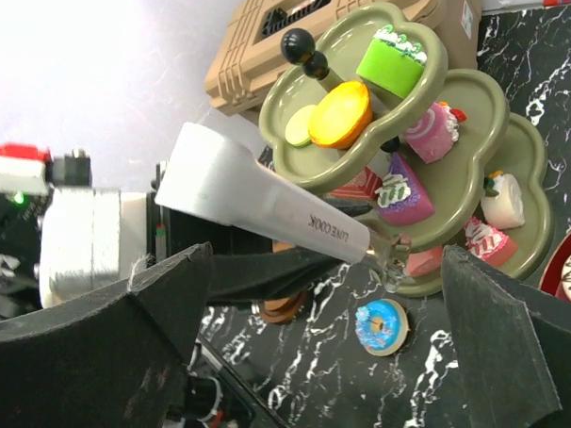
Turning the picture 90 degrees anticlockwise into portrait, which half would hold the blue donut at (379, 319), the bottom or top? top
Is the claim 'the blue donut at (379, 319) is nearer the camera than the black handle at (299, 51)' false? yes
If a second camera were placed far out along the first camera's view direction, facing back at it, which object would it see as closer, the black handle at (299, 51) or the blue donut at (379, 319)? the blue donut
